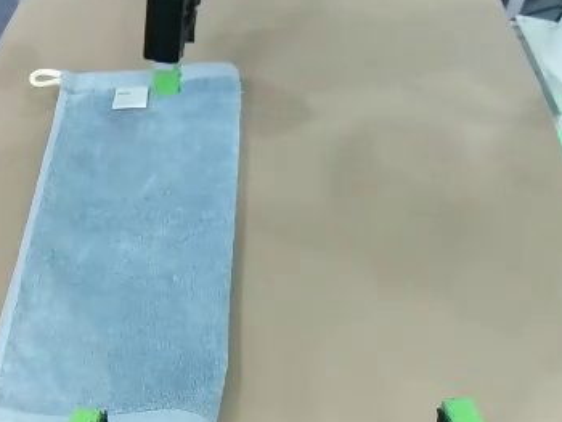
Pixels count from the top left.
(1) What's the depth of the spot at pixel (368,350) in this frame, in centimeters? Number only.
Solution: 39.5
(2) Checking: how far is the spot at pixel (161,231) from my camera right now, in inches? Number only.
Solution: 17.4
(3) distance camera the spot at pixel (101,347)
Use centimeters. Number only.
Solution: 38.2
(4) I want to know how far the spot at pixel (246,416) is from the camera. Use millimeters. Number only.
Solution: 361
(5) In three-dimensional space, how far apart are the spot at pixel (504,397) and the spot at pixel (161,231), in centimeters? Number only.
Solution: 28.4
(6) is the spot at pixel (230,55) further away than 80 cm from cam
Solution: No
